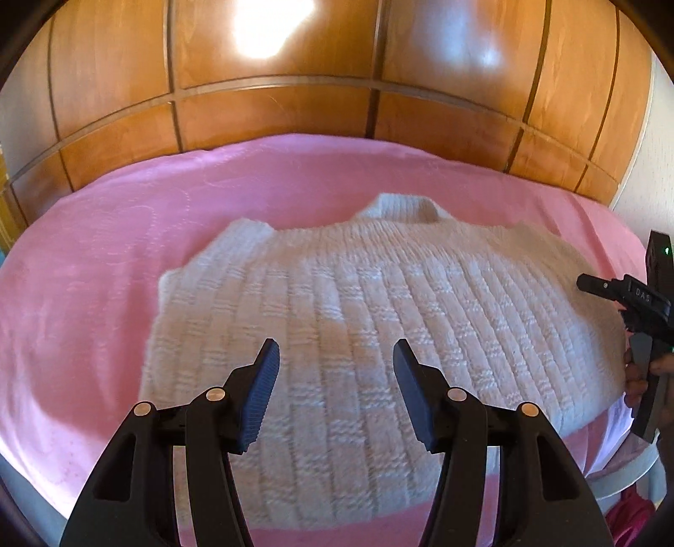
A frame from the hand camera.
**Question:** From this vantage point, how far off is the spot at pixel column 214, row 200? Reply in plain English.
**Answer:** The depth is 28.2 centimeters.

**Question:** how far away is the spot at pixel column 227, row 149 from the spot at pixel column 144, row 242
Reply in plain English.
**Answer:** About 25.9 centimeters, straight-line.

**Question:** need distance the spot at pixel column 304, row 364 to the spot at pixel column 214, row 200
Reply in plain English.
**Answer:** Somewhere around 24.5 centimeters.

